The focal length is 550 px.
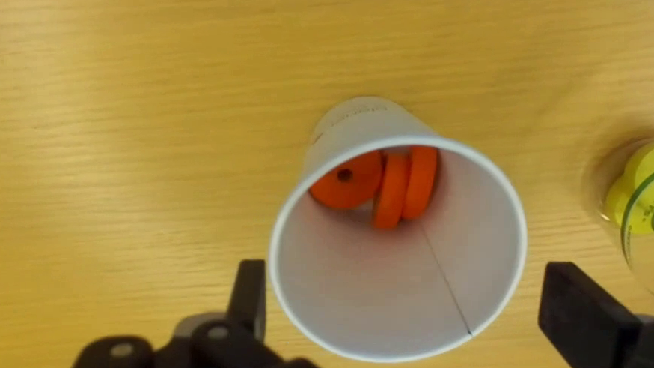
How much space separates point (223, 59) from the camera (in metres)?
0.266

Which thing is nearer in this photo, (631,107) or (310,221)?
(310,221)

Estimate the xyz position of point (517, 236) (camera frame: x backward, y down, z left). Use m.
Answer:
(-0.195, 0.018, -0.066)

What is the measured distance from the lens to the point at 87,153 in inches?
11.15

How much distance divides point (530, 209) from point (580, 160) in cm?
3.5

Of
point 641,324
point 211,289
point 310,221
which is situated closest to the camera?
point 641,324

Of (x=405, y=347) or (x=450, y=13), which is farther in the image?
(x=450, y=13)

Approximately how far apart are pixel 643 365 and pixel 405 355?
0.360 ft

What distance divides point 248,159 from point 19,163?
0.398 ft

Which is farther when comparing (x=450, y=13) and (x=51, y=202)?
(x=51, y=202)

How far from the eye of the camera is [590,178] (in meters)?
0.297

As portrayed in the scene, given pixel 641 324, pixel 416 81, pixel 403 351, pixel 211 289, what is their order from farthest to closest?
pixel 211 289, pixel 416 81, pixel 403 351, pixel 641 324

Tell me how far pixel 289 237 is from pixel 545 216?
0.549 ft

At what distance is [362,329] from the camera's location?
0.208 meters

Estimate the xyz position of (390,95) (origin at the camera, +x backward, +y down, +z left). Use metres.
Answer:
(-0.276, -0.044, -0.031)

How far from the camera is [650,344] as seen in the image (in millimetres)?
114

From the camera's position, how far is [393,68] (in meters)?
0.270

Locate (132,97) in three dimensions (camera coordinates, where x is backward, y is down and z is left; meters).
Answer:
(-0.272, -0.043, 0.097)

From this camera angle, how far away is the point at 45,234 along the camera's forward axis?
302 millimetres

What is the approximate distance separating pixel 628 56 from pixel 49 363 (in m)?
0.372

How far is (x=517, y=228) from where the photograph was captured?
19.3 cm

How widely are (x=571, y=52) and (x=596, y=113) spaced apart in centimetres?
3.5

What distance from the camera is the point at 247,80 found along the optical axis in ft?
0.887
